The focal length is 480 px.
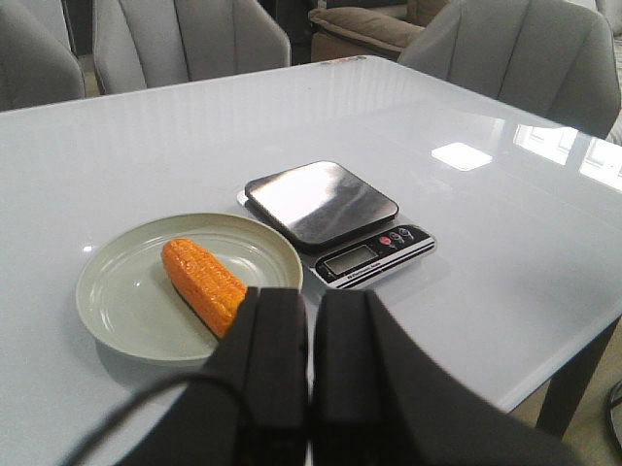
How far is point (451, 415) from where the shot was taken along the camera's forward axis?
0.067 metres

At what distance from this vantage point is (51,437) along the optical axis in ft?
1.099

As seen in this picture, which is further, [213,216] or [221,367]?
[213,216]

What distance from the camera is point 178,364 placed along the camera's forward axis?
1.200 ft

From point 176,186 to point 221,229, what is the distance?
142mm

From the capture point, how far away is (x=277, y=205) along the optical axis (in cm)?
52.5

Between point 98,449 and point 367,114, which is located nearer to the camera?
point 98,449

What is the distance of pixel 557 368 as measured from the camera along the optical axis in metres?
0.413

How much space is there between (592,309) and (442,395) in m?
0.482

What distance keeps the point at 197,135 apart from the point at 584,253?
560mm

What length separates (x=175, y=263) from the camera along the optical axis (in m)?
0.430

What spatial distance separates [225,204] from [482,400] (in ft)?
1.772

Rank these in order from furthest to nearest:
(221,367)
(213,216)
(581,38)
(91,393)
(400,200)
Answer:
(581,38)
(400,200)
(213,216)
(91,393)
(221,367)

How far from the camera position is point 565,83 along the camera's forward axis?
1.059 meters

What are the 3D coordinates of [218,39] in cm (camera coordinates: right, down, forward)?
(-24.2, -44.5, 123.8)

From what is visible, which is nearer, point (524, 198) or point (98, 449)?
point (98, 449)

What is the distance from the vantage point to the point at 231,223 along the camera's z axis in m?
0.516

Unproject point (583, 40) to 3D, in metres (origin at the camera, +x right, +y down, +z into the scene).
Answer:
(0.572, -0.360, 1.010)

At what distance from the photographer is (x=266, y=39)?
1.226 meters

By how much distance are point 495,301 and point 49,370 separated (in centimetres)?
40.2

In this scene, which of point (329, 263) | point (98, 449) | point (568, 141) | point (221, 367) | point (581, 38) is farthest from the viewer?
point (581, 38)

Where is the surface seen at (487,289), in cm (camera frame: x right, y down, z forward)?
(17.9, 8.0, 48.9)

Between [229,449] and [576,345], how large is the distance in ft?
1.503
